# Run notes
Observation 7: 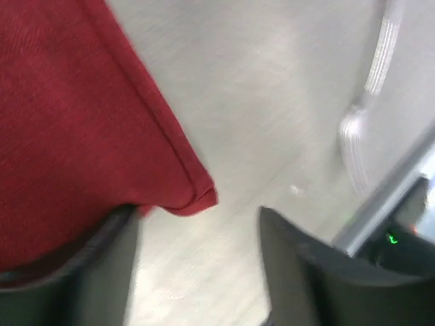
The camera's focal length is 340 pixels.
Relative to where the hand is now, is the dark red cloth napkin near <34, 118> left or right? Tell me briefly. I'd say left.
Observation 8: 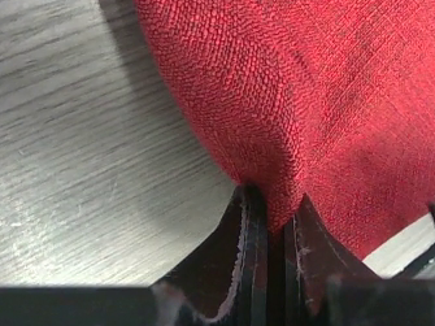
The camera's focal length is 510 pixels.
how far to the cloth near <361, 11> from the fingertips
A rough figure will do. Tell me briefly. The gap is 6 cm.
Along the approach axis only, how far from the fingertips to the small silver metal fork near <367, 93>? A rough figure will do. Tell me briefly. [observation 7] About 12 cm.
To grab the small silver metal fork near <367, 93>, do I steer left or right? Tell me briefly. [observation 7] Right for the small silver metal fork near <367, 93>.
